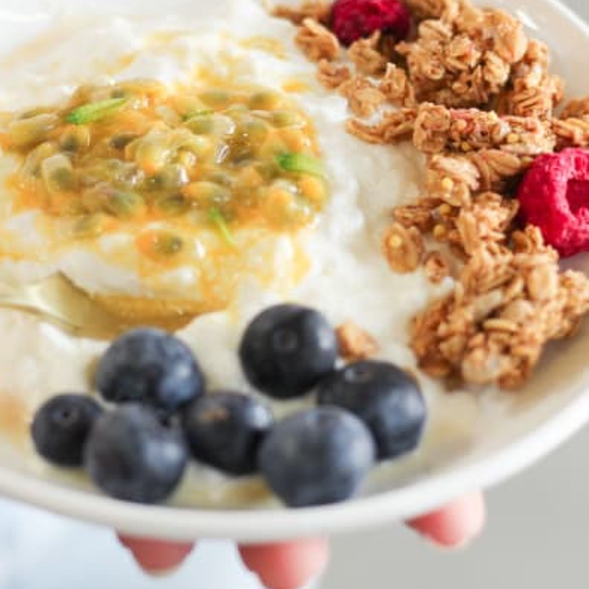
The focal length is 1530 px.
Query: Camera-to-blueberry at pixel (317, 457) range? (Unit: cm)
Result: 22.9 centimetres.
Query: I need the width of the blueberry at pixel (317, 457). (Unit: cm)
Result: 1.7 centimetres.
